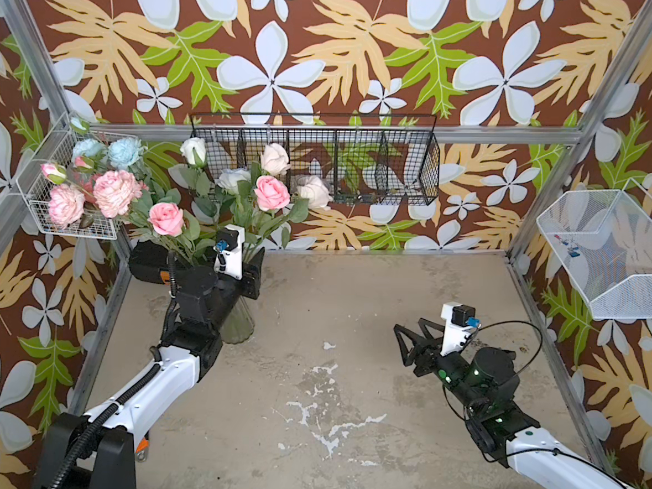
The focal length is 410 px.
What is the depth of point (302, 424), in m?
0.90
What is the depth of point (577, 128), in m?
0.95
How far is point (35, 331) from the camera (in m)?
0.85
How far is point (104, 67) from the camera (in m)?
0.85
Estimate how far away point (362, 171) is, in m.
1.04
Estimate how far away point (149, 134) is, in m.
0.94
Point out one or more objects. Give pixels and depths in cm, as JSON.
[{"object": "white mesh basket", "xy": [625, 260], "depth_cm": 83.4}, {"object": "white wire basket", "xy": [78, 183], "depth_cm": 63.2}, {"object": "small pink bud", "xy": [54, 172], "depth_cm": 58.3}, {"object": "bluish white rose", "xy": [228, 178], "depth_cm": 81.4}]
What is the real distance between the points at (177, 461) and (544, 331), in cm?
100.6
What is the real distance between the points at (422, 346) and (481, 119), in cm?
59.2
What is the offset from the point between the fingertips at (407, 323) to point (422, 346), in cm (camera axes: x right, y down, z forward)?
0.1, 3.4, -9.3
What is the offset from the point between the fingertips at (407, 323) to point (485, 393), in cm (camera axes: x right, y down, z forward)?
7.9, 9.8, -16.7
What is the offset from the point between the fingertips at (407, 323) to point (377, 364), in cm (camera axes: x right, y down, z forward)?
-2.2, 11.5, 18.8
